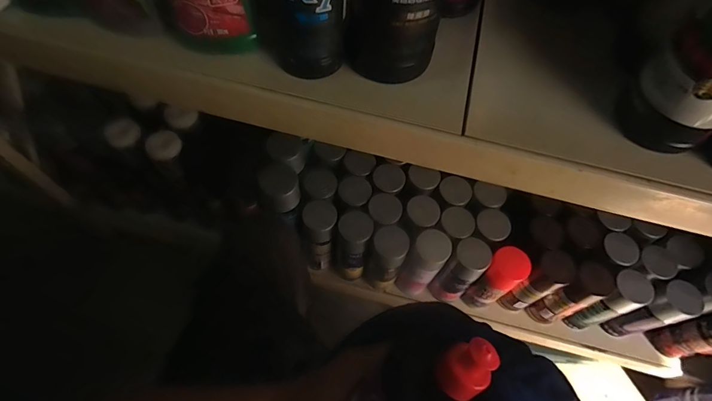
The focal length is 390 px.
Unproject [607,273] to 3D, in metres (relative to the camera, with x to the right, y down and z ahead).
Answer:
(0.436, 0.126, 0.675)

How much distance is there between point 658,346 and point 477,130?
0.76 metres

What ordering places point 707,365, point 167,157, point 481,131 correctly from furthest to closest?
point 707,365 > point 167,157 > point 481,131

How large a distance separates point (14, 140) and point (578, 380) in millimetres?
1259

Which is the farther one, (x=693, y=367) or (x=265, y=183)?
(x=693, y=367)

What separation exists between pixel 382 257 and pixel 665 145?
0.43 metres

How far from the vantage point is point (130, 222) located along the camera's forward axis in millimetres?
987

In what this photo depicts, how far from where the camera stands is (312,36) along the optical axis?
353mm

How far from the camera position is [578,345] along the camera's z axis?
2.667ft

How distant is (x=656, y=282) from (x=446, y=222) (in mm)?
380

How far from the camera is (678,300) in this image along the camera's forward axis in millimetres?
654

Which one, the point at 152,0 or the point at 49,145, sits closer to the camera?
the point at 152,0

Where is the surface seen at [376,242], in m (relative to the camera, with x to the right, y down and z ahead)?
(0.035, 0.073, 0.680)

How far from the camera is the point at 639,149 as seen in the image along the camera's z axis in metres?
0.37

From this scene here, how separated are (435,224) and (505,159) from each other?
1.136ft

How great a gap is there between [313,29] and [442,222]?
17.50 inches

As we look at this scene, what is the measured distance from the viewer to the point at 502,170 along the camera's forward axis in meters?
0.37

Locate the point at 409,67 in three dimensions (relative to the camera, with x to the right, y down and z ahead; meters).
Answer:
(0.051, -0.127, 0.372)

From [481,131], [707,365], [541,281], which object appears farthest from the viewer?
[707,365]

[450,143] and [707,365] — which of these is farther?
[707,365]

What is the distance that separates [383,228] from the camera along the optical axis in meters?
0.68

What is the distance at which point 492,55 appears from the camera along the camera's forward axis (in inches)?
15.99

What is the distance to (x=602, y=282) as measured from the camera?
0.67 metres
